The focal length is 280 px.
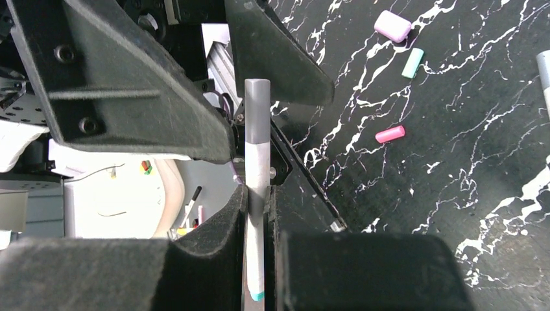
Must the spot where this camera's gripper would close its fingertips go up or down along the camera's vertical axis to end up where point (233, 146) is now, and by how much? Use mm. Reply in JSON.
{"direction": "up", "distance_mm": 22}

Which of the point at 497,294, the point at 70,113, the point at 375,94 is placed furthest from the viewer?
the point at 375,94

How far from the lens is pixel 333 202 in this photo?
1.278 feet

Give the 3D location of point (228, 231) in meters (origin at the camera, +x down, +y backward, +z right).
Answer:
(0.021, -0.082, -0.014)

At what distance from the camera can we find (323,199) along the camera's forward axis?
407mm

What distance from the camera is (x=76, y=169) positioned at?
415mm

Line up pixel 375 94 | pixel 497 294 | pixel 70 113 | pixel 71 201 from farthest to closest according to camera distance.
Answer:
pixel 71 201 → pixel 375 94 → pixel 497 294 → pixel 70 113

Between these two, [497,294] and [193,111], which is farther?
[497,294]

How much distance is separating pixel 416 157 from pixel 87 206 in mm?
2422

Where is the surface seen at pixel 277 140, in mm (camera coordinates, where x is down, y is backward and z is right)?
(-30, -486, 4)

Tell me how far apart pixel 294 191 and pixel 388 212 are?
0.164m

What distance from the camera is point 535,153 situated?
0.760 feet

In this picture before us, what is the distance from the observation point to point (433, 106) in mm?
294

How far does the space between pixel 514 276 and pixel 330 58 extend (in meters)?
0.322

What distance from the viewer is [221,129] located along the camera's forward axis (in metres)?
0.097

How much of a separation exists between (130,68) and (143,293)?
0.098 metres

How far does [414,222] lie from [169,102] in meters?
0.291

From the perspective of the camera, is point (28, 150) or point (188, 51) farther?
point (28, 150)

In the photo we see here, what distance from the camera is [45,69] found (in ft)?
0.359

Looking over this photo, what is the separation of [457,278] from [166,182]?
2.547 ft

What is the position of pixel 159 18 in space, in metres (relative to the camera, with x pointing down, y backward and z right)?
(-0.082, -0.164, -0.068)

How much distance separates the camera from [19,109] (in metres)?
0.225

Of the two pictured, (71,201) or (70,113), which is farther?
(71,201)

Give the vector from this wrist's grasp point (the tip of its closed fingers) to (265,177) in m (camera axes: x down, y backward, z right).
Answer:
(-0.007, 0.009, 0.003)

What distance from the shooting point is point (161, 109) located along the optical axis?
0.348 feet

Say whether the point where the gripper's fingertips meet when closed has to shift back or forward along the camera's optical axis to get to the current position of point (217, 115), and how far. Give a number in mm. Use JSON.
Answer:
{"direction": "back", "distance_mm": 51}

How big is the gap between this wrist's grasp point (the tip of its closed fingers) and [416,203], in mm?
226
